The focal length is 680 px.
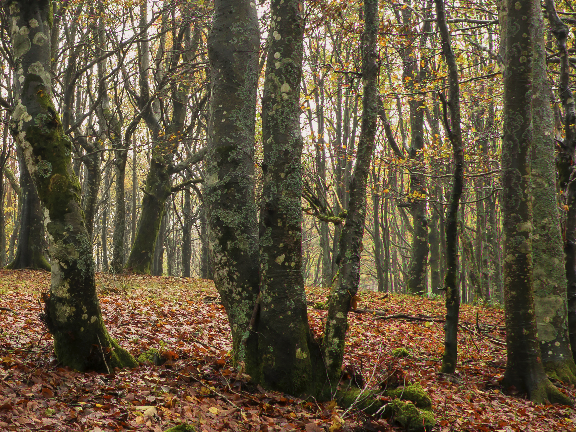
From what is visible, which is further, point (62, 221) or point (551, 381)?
point (551, 381)

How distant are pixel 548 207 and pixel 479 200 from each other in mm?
11490

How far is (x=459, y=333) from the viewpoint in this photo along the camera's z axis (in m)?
13.0

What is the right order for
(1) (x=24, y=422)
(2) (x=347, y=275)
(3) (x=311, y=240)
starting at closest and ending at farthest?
1. (1) (x=24, y=422)
2. (2) (x=347, y=275)
3. (3) (x=311, y=240)

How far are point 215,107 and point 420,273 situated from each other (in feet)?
52.1

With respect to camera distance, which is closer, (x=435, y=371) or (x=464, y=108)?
(x=435, y=371)

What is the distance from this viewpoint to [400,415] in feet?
22.6

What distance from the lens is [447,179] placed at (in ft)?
60.8

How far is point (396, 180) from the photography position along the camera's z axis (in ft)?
91.1

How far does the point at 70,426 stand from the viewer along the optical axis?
509 cm

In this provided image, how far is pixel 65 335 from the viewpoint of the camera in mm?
6312

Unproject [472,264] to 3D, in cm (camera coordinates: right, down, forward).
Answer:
(639, 170, 2654)

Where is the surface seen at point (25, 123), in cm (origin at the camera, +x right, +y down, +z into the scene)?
(-256, -90, 626)

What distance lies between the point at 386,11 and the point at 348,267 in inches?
647

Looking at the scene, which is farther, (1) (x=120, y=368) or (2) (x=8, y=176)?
(2) (x=8, y=176)

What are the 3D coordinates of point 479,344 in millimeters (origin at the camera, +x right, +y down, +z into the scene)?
(3004, 2093, 12111)

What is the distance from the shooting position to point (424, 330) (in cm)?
1333

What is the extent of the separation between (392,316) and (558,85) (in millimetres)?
5026

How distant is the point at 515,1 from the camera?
340 inches

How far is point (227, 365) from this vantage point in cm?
730

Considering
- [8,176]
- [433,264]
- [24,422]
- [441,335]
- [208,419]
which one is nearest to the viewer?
[24,422]

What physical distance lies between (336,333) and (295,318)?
610 millimetres

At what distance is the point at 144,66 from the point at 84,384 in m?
13.7
